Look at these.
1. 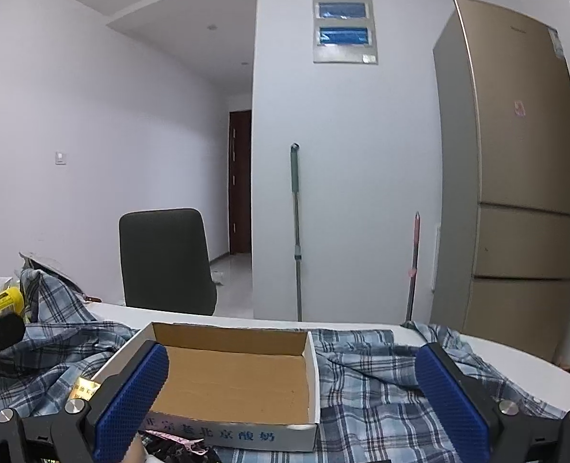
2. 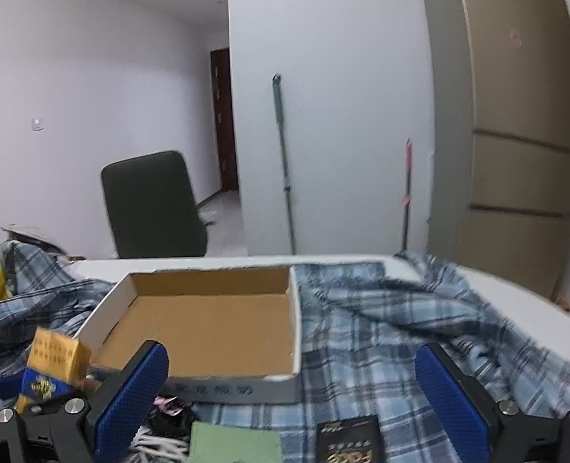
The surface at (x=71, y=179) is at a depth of one hundred sixty-four centimetres.
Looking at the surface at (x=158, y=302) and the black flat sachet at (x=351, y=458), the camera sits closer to the black flat sachet at (x=351, y=458).
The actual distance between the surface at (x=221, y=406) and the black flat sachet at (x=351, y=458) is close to thirteen centimetres.
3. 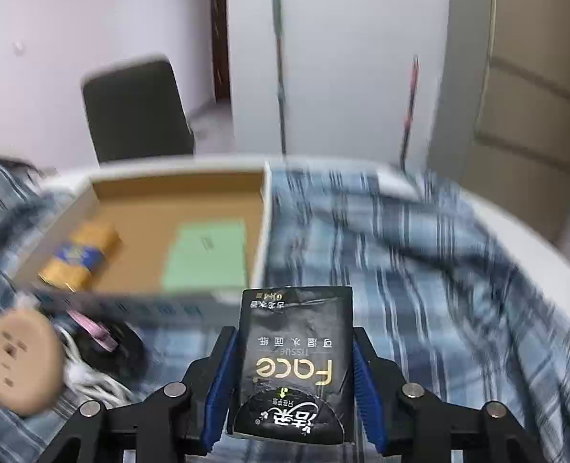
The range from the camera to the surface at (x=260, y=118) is one hundred thirty-three centimetres.
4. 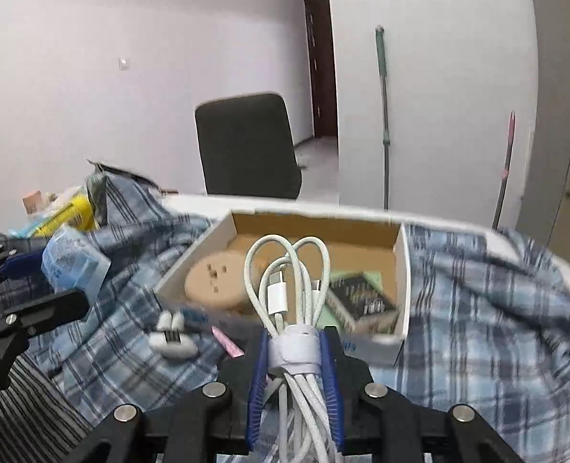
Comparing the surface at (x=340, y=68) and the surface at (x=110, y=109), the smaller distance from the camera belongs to the surface at (x=340, y=68).
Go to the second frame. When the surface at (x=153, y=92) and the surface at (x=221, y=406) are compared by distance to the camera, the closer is the surface at (x=221, y=406).
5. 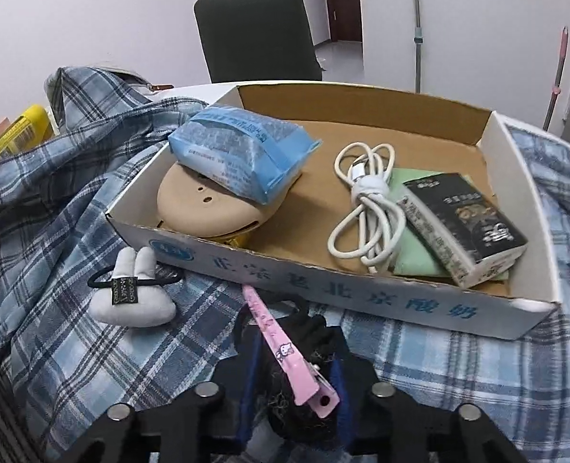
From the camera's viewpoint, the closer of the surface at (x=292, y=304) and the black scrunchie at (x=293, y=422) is the black scrunchie at (x=293, y=422).
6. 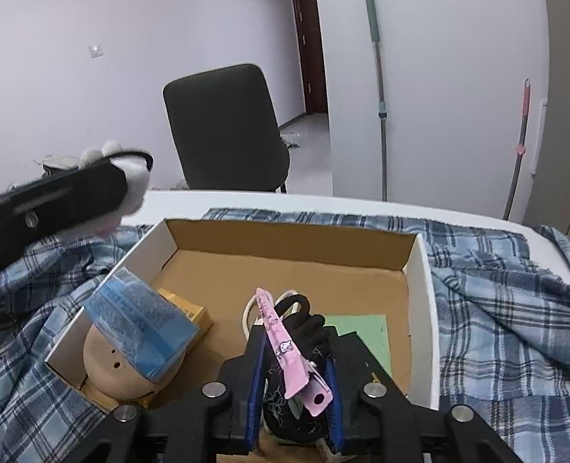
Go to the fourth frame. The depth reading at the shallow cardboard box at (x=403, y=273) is twenty-eight centimetres.
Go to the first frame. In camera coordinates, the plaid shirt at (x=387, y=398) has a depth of twenty-eight centimetres.
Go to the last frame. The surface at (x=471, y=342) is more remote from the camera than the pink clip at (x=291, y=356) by seven centimetres.
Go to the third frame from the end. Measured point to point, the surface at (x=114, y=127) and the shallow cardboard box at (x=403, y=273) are one hundred eighty-eight centimetres apart.
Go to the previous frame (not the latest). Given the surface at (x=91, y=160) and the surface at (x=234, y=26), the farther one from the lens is the surface at (x=234, y=26).
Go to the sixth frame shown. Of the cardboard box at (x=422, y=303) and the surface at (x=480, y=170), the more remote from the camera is the surface at (x=480, y=170).
